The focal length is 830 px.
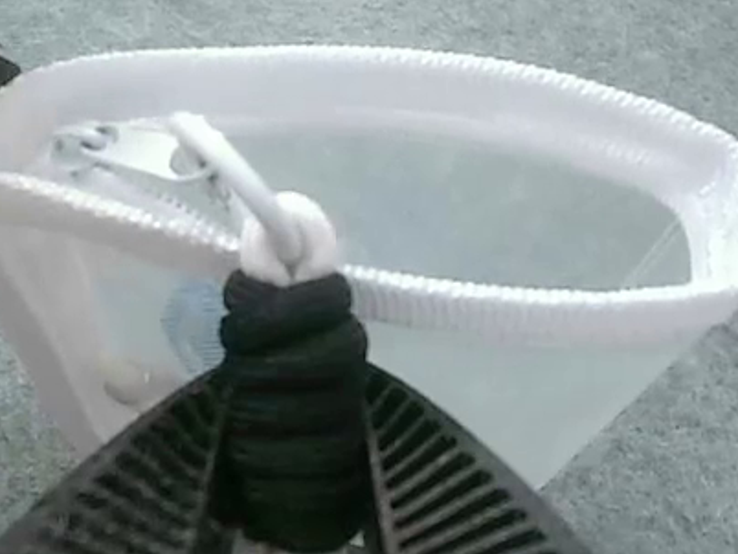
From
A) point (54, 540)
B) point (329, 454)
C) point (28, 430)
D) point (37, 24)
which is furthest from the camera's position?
point (37, 24)

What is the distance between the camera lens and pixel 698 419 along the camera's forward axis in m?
0.337

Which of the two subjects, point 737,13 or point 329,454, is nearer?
point 329,454

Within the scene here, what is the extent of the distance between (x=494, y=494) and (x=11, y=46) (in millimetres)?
388

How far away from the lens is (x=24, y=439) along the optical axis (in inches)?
11.97

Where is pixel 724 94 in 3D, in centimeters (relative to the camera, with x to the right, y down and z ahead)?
(18.7, -9.6, 44.1)

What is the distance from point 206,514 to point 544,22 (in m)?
0.413

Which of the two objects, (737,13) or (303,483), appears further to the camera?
(737,13)

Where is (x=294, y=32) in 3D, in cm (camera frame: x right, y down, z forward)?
(-3.9, -12.9, 43.2)

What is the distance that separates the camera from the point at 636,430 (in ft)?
1.087

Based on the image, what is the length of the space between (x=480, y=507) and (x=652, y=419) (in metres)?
0.261

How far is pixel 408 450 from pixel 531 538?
0.070 ft

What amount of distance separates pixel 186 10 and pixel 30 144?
0.306m

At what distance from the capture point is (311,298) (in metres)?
0.106

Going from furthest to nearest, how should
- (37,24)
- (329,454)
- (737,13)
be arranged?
(737,13)
(37,24)
(329,454)

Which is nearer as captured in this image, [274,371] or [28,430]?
[274,371]

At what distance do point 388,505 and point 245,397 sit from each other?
0.025 metres

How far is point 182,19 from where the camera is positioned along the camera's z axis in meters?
0.429

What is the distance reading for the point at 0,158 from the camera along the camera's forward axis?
149 millimetres

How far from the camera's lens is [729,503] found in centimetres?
31.9

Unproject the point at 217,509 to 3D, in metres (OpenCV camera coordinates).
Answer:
(-0.018, 0.028, 0.102)

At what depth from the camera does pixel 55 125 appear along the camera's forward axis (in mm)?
153

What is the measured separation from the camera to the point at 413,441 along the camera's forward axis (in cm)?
10.9
